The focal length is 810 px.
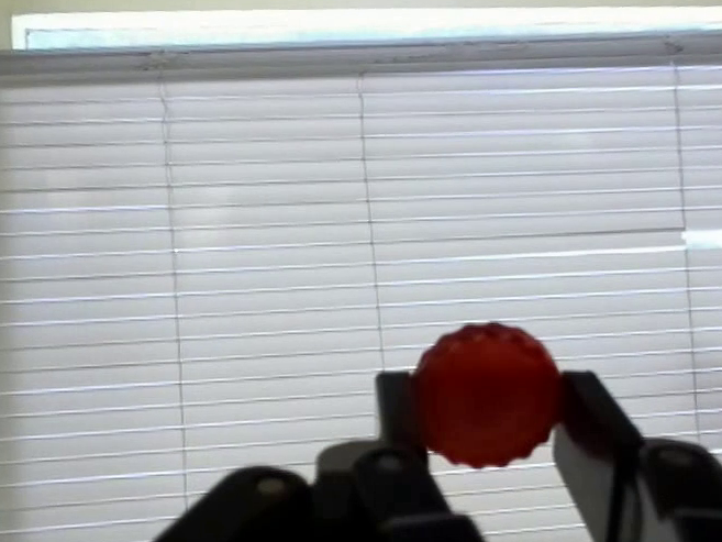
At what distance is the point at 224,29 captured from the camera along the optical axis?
0.833 meters

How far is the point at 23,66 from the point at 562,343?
1.936 feet

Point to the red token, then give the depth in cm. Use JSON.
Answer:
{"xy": [487, 397], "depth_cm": 15.9}

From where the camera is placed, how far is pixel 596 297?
831 mm

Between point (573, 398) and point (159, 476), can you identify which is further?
point (159, 476)

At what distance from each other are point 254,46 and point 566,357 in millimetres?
439

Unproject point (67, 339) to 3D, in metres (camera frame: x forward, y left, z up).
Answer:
(0.754, 0.278, -0.065)

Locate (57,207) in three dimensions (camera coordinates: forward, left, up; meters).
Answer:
(0.767, 0.289, 0.060)

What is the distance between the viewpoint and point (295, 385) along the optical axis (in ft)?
2.551

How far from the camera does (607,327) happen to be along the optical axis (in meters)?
0.829

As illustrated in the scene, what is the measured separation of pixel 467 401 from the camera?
159 mm

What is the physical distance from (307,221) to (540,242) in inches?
9.38

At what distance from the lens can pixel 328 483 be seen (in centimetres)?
12.7

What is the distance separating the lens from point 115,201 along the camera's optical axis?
77.4 centimetres

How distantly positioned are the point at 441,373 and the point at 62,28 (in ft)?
2.540

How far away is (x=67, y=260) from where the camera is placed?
2.502 feet

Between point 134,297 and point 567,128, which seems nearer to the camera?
point 134,297

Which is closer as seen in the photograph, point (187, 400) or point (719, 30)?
point (187, 400)
